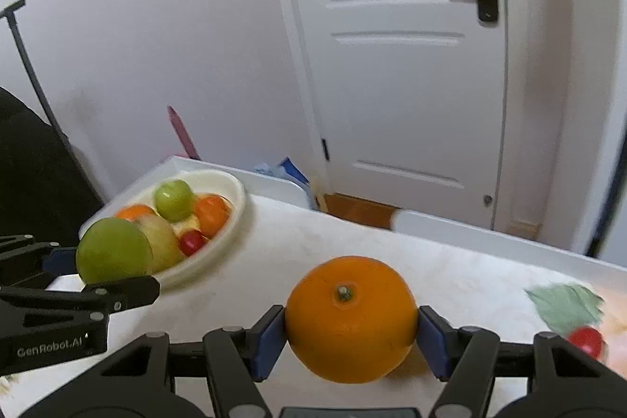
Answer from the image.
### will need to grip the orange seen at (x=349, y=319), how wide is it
5.0 cm

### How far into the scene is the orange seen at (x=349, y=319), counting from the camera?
11.9 cm

